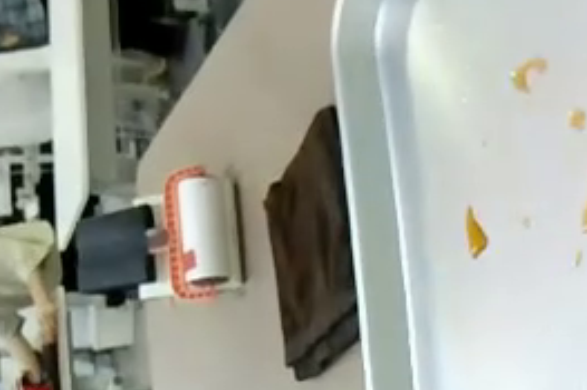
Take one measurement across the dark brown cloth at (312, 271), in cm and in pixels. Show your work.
Physical size ≈ 17.6 cm
Endpoints: (299, 149), (323, 368)
Size in the image = √((323 - 299)² + (368 - 149)²) = 220 px
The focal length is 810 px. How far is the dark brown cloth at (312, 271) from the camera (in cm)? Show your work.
Depth = focal length · physical size / size in the image = 810 · 17.6 / 220 = 64.8 cm
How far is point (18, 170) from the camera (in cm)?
535.6
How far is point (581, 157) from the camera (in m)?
0.335
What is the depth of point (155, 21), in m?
3.805
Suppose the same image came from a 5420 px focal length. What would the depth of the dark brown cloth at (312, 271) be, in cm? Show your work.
Depth = focal length · physical size / size in the image = 5420 · 17.6 / 220 = 433.6 cm
